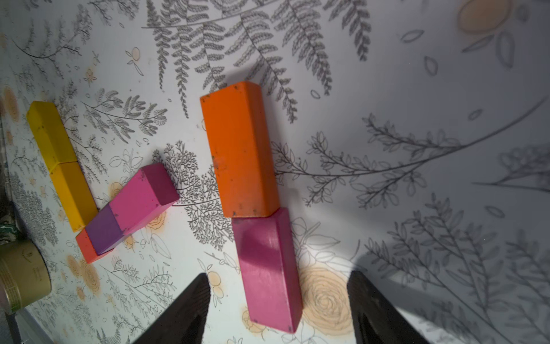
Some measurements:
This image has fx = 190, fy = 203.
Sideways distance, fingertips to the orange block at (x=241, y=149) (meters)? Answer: It's 0.018 meters to the left.
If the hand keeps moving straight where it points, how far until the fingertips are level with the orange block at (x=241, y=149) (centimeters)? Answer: The orange block at (x=241, y=149): 2.2 centimeters.
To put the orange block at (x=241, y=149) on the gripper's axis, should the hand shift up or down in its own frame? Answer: You'd move up.
